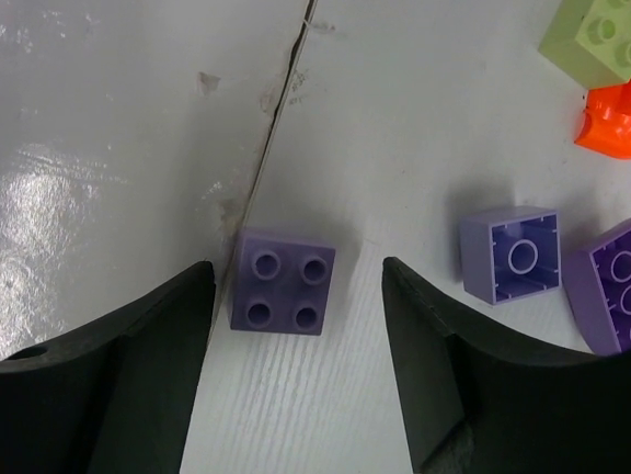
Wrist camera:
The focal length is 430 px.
In a coordinate system for this image where y increases upward, would the lime square brick near [607, 19] get a lower y value than the small purple brick near [283, 271]?
A: yes
B: no
Answer:
B
Suppose a gust pushed the small purple brick near [283, 271] rightward in the camera's view. Would that bring it nearer to the lime square brick near [607, 19] side to side?
A: no
B: yes
Answer:
B
If the lime square brick near [607, 19] were pushed directly away from the centre of the photo, which way would it move in the image, right or left?
A: left
B: right
Answer:
B
Compared with the lime square brick near [607, 19], does the small purple brick near [283, 271] have more room between it and the photo's bottom edge?
A: no
B: yes
Answer:
A
